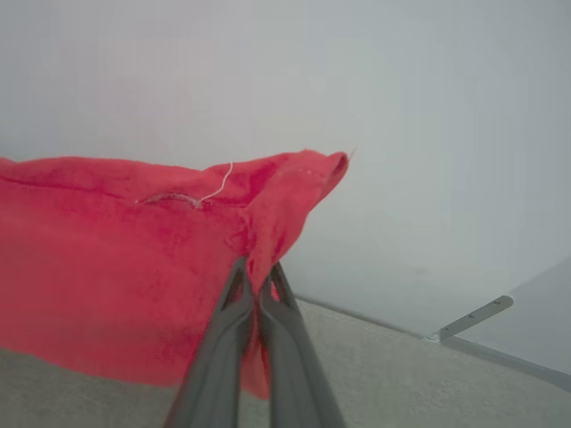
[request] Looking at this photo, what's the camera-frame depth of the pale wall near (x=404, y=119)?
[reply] 26.0 cm
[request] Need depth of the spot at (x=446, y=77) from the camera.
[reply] 23.2 cm
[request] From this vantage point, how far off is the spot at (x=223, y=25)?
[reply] 21.2 cm
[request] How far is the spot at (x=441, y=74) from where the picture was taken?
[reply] 23.0 cm
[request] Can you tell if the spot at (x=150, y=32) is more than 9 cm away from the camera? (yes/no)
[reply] yes
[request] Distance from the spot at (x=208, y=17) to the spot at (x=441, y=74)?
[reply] 17.7 cm
